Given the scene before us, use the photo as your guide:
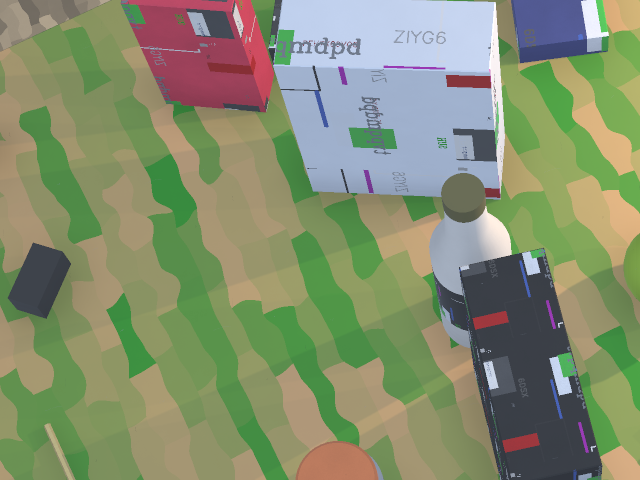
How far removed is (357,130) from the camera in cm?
129.2

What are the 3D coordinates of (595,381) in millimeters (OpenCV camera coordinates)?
(217, 112, 1307)

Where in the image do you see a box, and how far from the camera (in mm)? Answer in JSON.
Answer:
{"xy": [393, 93], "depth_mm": 1230}

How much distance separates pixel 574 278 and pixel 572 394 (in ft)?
0.897

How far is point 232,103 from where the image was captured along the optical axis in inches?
56.60

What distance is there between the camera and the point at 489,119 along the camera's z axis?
49.25 inches

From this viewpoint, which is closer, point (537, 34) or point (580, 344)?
point (580, 344)

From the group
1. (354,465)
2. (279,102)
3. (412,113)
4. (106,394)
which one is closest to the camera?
(354,465)

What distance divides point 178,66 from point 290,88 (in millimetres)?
182

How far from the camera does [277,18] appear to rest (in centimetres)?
144.6

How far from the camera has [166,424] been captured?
4.396 ft

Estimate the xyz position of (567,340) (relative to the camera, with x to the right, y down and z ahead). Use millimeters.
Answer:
(164, 67, 1098)

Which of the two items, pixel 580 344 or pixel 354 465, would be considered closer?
pixel 354 465

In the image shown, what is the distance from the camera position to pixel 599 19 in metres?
1.405

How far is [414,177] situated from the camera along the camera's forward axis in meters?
1.359

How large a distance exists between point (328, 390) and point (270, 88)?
0.929ft

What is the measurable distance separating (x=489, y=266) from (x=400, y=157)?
0.224 metres

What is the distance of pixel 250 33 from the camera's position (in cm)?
135.8
